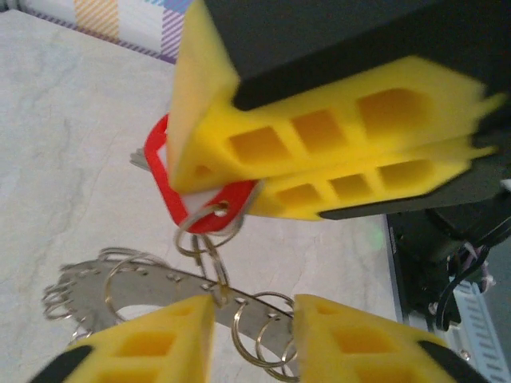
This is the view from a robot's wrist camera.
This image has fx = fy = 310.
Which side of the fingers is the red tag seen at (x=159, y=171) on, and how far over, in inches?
Approximately 1.0 in left.
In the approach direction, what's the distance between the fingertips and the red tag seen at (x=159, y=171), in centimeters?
I'd say 0.7 cm.
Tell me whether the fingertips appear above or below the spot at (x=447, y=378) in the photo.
The fingertips appear above the spot at (x=447, y=378) in the photo.
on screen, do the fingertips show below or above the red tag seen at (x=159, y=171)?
The fingertips appear below the red tag seen at (x=159, y=171) in the photo.
